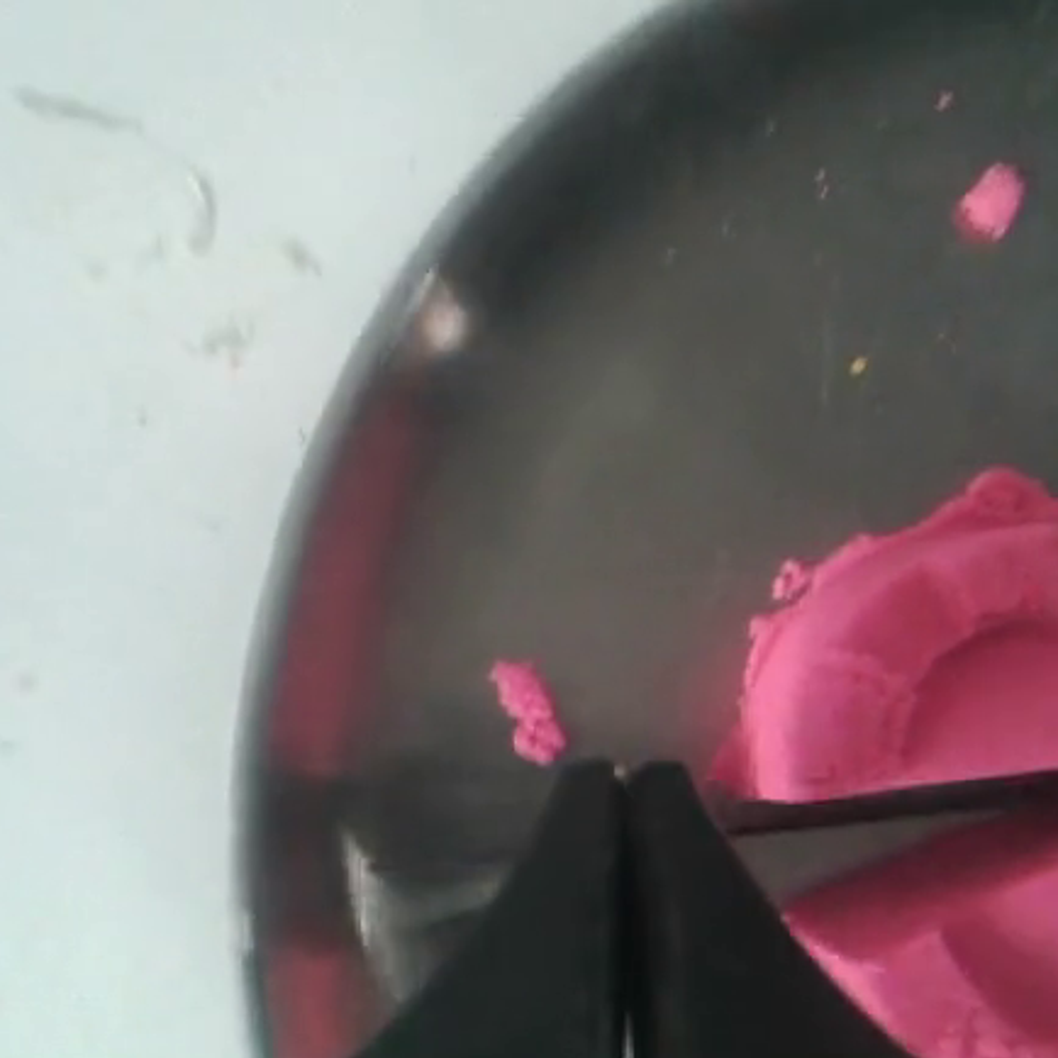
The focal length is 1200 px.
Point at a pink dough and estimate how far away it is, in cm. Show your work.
Location: (520, 688)
Edges: (510, 662), (547, 763)
Size in pixels = √((547 − 510)² + (763 − 662)²) = 108 px
True size ≈ 1.5 cm
Depth = focal length × true size / size in pixels = 1200 × 1.5 / 108 = 16.7 cm
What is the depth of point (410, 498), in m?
0.16
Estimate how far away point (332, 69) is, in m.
0.18
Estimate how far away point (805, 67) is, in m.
0.18
